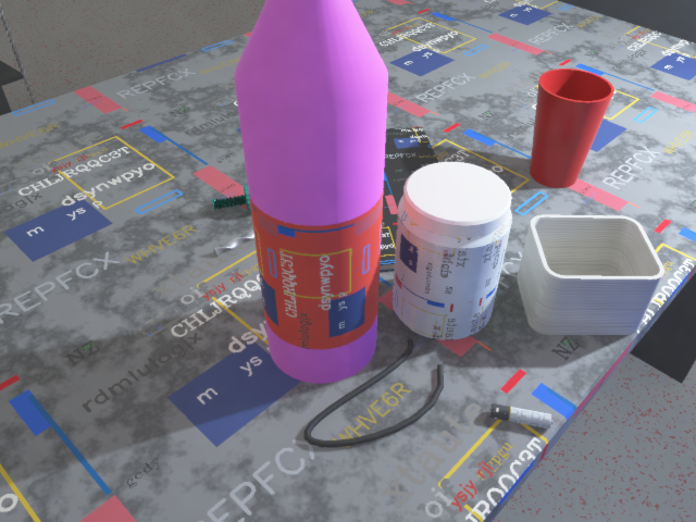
(1) Say how far the bolt at pixel (x=234, y=201) is from pixel (x=383, y=228).
A. 24.9 inches
B. 2.9 inches
C. 5.9 inches
D. 12.1 inches
Solution: C
(2) Compute the depth difference, pixel (x=392, y=308) minus the battery at pixel (x=520, y=415).
A. 1.7 inches
B. 3.7 inches
Solution: B
(3) Determine whether the bin at pixel (x=587, y=257) or pixel (x=505, y=210) is closer to the camera.
A. pixel (x=505, y=210)
B. the bin at pixel (x=587, y=257)
Solution: A
